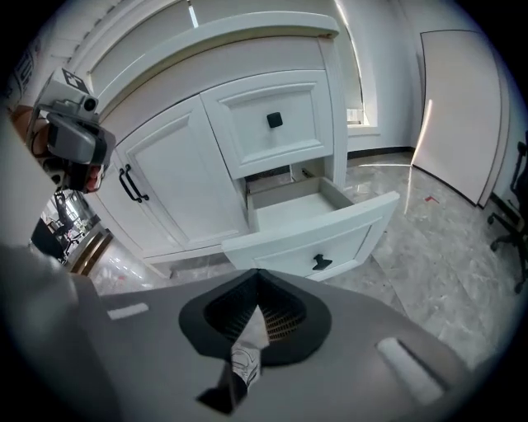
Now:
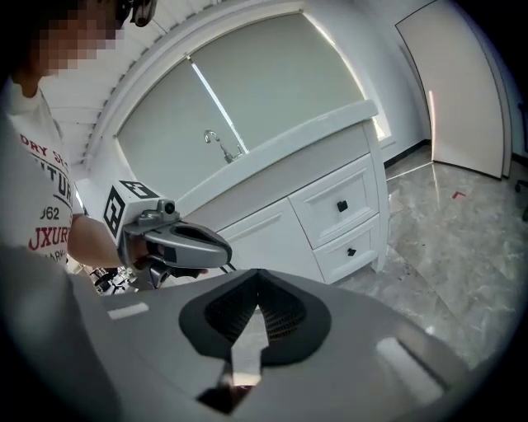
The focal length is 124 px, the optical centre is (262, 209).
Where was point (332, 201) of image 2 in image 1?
[260, 112]
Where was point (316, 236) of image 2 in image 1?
[236, 157]
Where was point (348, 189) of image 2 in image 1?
[287, 104]
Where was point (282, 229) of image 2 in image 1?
[190, 139]
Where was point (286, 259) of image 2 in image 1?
[198, 188]
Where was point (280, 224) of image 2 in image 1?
[187, 131]
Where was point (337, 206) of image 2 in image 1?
[267, 119]
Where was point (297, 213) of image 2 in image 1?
[210, 117]
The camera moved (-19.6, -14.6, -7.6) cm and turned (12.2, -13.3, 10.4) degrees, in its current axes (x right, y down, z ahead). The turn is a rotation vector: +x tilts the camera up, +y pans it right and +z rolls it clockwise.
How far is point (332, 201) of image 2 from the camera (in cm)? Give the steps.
Same point in image 1: (260, 112)
Lens distortion: too large to triangulate
Estimated depth: about 36.6 cm
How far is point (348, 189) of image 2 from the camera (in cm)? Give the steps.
Same point in image 1: (287, 104)
Lens distortion: too large to triangulate
Estimated depth: about 35.1 cm
